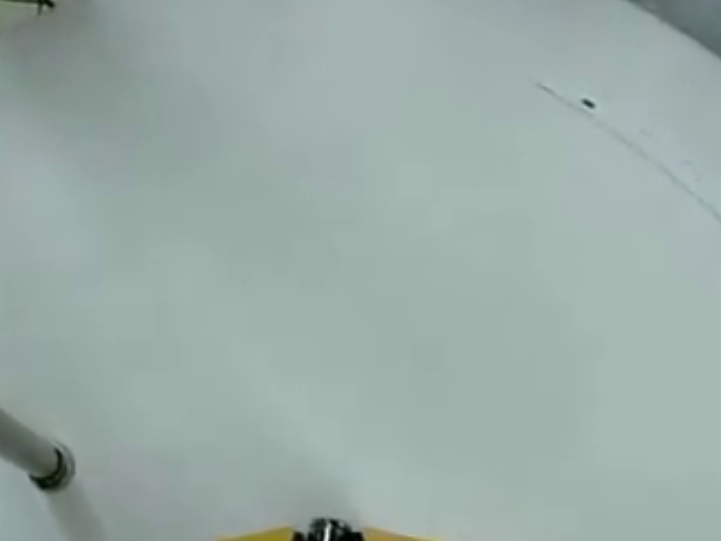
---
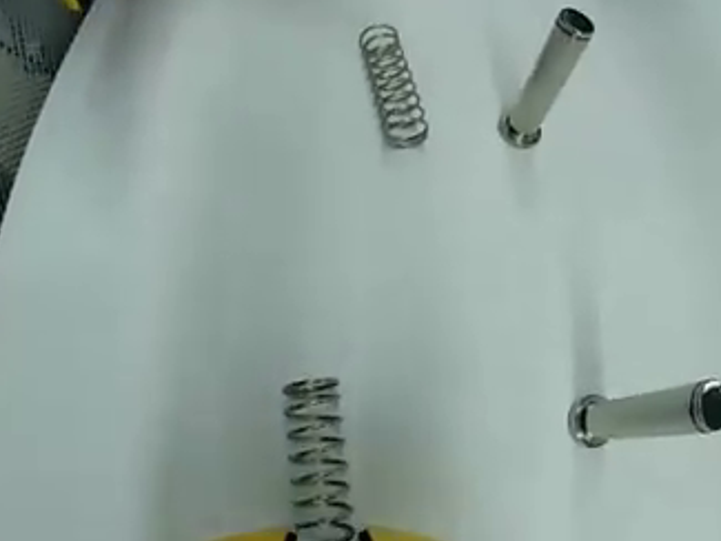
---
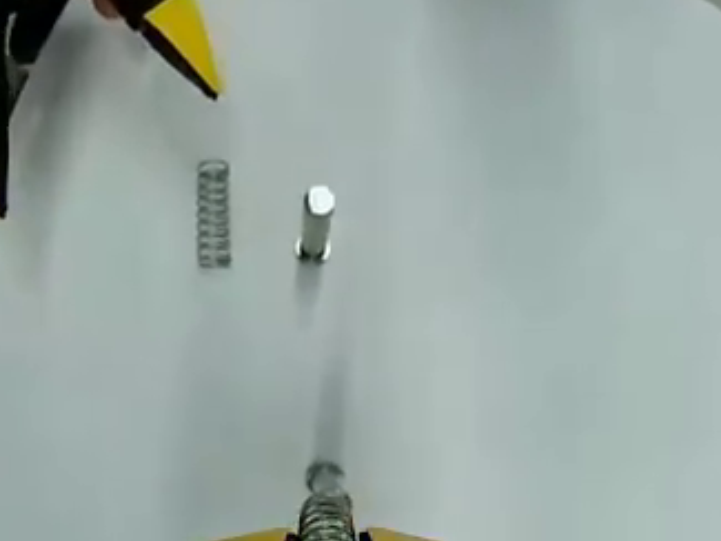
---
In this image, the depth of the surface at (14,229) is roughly 20 centimetres.
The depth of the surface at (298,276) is 22 centimetres.
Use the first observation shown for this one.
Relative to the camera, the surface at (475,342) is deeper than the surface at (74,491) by 5 centimetres.
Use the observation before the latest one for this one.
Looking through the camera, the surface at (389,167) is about 15 centimetres away.
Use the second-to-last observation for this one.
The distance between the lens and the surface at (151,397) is 12 centimetres.
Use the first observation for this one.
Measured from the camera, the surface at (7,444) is 9 centimetres away.
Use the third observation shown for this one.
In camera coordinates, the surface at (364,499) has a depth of 19 centimetres.
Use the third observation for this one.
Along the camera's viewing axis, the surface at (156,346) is 20 centimetres out.
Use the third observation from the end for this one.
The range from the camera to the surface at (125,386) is 13 centimetres.
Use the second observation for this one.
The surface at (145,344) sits 13 centimetres from the camera.
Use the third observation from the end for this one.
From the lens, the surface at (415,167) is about 22 centimetres away.
